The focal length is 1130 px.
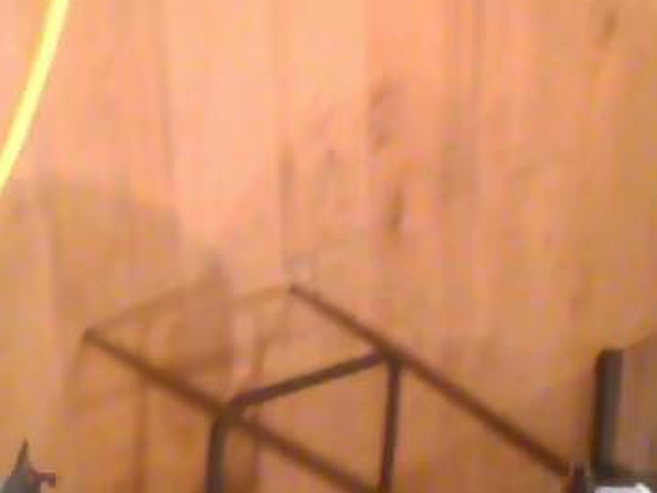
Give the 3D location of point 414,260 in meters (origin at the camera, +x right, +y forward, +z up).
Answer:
(0.100, 1.307, -0.016)

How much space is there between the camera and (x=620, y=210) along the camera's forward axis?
5.427 feet

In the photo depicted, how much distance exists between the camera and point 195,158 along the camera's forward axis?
1003mm

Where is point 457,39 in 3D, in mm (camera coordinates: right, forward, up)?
(140, 1233, 226)

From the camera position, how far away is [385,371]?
4.354 feet

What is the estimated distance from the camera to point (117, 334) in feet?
3.26

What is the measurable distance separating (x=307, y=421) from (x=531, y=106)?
47.8 cm

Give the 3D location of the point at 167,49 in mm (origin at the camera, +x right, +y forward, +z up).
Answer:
(-132, 928, 163)

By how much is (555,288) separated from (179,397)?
2.266ft

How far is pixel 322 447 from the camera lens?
1288 mm

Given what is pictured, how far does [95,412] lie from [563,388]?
88.0 cm

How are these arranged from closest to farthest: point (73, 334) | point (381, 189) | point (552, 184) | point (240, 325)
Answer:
1. point (73, 334)
2. point (240, 325)
3. point (381, 189)
4. point (552, 184)

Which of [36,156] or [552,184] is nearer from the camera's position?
[36,156]

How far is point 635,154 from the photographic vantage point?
1637 mm

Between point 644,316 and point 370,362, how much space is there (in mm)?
699

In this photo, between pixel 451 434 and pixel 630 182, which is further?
pixel 630 182

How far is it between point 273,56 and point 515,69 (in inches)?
16.12

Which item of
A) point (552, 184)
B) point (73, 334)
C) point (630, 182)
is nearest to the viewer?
point (73, 334)

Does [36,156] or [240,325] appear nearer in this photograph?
[36,156]

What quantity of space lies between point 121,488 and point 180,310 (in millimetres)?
175

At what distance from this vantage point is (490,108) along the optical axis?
1.33 m

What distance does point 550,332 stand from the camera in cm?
160.9

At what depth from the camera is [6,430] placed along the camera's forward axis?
915mm
